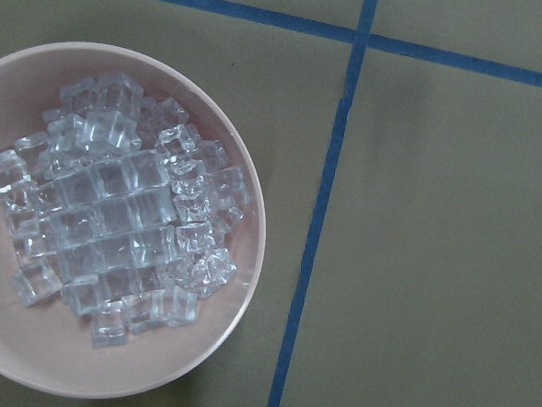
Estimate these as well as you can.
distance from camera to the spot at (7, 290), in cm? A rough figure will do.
29 centimeters
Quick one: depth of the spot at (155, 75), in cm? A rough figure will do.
24 centimeters
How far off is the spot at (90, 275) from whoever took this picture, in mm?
281 millimeters
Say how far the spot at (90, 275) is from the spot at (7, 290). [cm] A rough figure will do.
6 centimeters
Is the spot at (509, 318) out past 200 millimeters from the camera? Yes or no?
yes
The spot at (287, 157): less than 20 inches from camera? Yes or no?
yes
